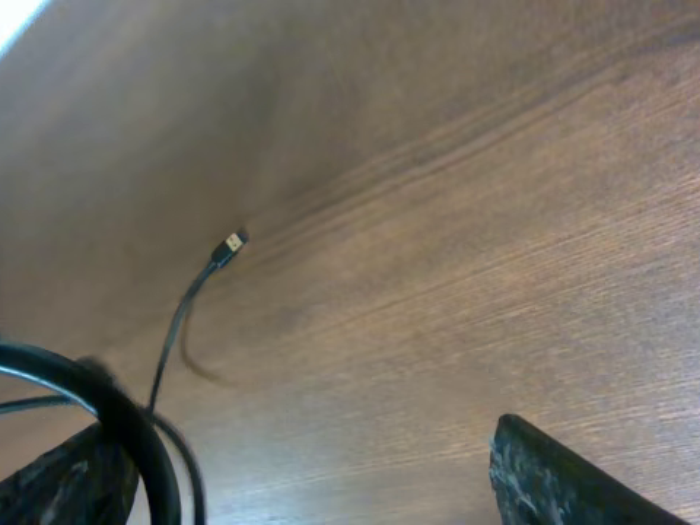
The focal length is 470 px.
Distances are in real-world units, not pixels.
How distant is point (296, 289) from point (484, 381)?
15.2cm

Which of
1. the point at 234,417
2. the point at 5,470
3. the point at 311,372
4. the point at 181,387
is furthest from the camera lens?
the point at 5,470

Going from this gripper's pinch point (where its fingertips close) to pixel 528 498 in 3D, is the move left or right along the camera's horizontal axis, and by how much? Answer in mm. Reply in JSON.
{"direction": "right", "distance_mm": 36}

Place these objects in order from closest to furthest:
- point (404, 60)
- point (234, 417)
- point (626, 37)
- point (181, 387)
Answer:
point (626, 37), point (404, 60), point (234, 417), point (181, 387)

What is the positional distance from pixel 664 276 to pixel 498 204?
3.82 inches

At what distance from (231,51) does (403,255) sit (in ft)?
0.79

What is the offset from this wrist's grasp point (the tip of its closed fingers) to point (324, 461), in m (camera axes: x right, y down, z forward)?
(-0.014, 0.114, 0.258)

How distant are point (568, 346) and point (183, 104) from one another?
14.75 inches

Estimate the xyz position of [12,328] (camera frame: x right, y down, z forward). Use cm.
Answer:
(-40.8, 8.0, 54.3)

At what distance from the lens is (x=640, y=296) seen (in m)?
0.27

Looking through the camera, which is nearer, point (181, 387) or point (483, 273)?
point (483, 273)

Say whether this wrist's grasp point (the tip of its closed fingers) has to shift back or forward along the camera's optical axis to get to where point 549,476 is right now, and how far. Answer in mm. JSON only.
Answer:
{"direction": "back", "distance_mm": 20}

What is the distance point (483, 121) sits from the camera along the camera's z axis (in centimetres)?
31.1

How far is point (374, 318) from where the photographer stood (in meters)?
0.34

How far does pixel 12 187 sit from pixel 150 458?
61.2cm

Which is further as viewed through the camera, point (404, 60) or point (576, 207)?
point (404, 60)

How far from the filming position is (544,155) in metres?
0.29

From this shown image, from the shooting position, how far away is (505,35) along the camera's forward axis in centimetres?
30.7

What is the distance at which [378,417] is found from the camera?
1.100 ft

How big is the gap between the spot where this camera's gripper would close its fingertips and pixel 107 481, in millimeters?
39

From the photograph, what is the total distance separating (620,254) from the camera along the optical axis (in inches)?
10.84

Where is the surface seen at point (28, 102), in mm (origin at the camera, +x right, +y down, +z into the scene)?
(-391, -194, 547)

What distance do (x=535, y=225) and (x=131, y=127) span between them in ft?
1.28

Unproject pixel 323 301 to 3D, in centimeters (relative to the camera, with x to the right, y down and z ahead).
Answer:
(-2.1, 2.9, 35.8)

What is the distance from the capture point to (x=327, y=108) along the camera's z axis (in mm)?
363

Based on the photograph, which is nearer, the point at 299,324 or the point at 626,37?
the point at 626,37

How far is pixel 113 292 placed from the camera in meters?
0.47
